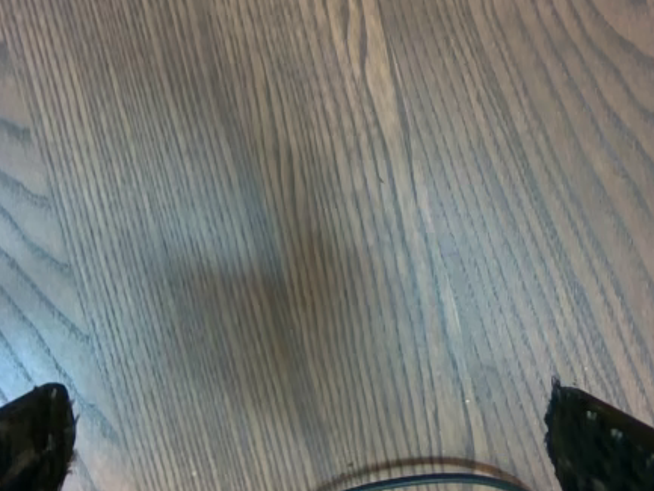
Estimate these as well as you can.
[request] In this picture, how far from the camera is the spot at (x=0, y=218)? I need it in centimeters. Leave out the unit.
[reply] 21.3
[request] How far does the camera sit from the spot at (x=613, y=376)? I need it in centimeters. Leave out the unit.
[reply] 24.3
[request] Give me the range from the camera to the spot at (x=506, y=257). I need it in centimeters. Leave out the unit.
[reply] 23.5
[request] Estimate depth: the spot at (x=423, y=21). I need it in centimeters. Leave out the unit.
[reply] 22.5
